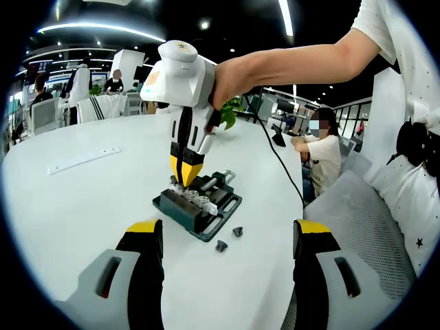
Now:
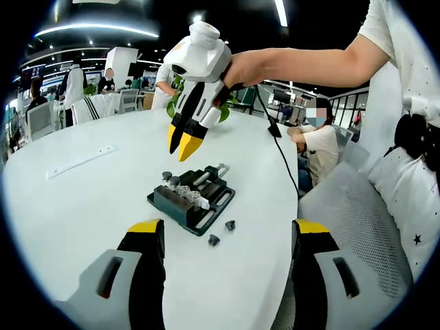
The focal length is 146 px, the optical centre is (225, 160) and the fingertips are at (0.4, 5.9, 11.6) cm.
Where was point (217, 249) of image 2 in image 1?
[224, 254]
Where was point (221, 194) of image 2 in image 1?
[227, 200]
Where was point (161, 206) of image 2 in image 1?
[168, 210]
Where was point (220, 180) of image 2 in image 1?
[227, 186]
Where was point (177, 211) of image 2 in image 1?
[184, 216]
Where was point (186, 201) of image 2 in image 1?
[194, 206]
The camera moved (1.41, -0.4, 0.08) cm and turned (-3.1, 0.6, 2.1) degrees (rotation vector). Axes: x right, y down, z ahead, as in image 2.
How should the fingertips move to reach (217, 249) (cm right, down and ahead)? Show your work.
In image 1: (224, 254)
Lens distortion: too large to triangulate
Estimated depth ≈ 20.0 cm
Right of the camera ≈ -1.2 cm
Down from the camera ≈ 14.0 cm
Offset = (right, down, depth) − fingertips = (-1.2, 14.0, 20.0) − (0.4, 5.9, 11.6) = (-1.6, 8.1, 8.4) cm
Between the fingers? no
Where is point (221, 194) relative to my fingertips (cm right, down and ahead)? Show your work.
In image 1: (227, 200)
Lens distortion: small
Corrected for the turn = (227, 200) rotated by (3.1, -0.6, -2.1) degrees = (227, 192)
Disparity in x = 227 − 221 = 6 px, too small to triangulate
Estimated depth ≈ 31.8 cm
Right of the camera = (x − centre x) × depth / focal length = (221 − 225) × 31.8 / 146 = -0.9 cm
Down from the camera = (y − centre y) × depth / focal length = (194 − 160) × 31.8 / 146 = 7.4 cm
Offset = (right, down, depth) − fingertips = (-0.9, 7.4, 31.8) − (0.4, 5.9, 11.6) = (-1.3, 1.5, 20.2) cm
Between the fingers? no
